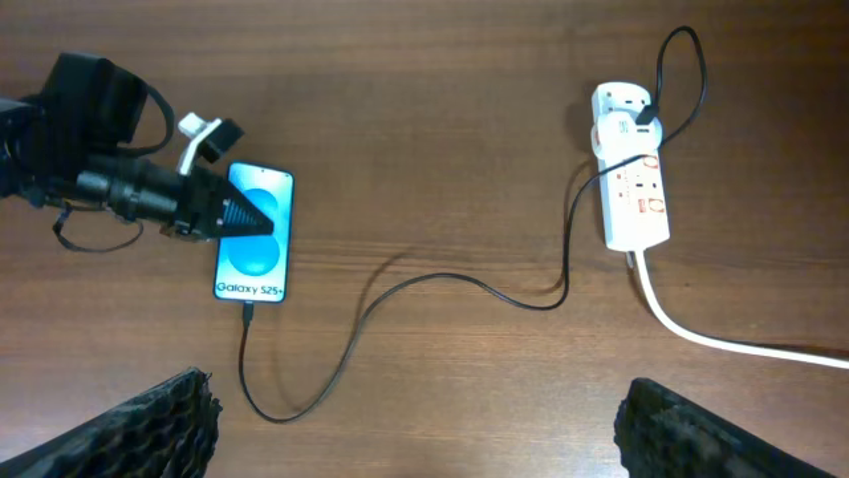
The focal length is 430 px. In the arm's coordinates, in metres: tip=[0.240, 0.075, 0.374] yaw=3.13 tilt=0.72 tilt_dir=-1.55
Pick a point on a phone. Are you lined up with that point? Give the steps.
Phone: pixel (252, 267)
Where the gripper would land if lowered straight down: (433, 374)
Offset right in the image ≈ -0.204 m
Offset up in the image ≈ 0.114 m
Image right, in the arm's axes = (cos(yaw), sin(yaw)) = (cos(3.13), sin(3.13)) = (-1.000, 0.012)
Image up, in the arm's axes = (-sin(yaw), cos(yaw)) = (-0.012, -1.000)
Move = offset right × image right + offset up × image up = -0.204 × (-1.000, 0.012) + 0.114 × (-0.012, -1.000) = (0.203, -0.116) m
Goal = tip + move = (0.240, 0.075) + (0.203, -0.116) = (0.443, -0.041) m
Distance to move = √(0.203² + (-0.116)²) = 0.234 m
Lined up (within 0.02 m)? 0.234 ≥ 0.02, so no
